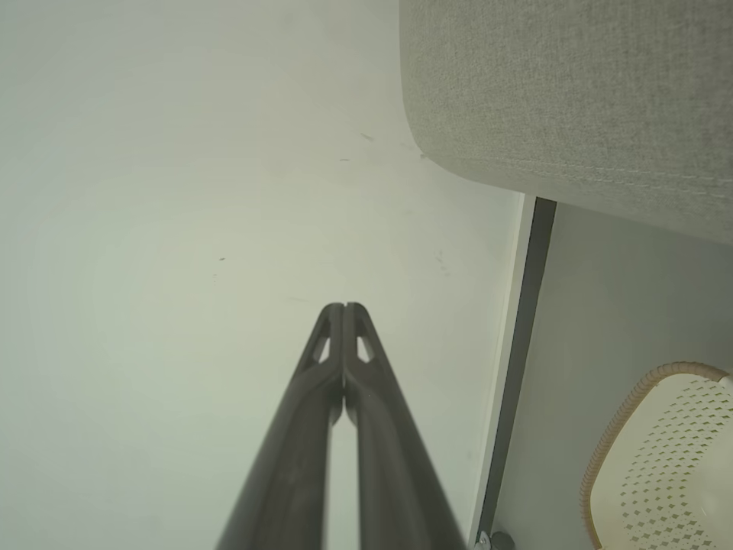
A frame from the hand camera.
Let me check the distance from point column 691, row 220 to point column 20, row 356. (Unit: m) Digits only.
0.922
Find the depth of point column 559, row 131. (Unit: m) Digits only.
0.203
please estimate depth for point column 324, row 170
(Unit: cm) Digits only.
60.6
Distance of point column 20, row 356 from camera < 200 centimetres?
yes
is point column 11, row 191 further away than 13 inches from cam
yes
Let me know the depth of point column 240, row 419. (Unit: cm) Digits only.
74.9
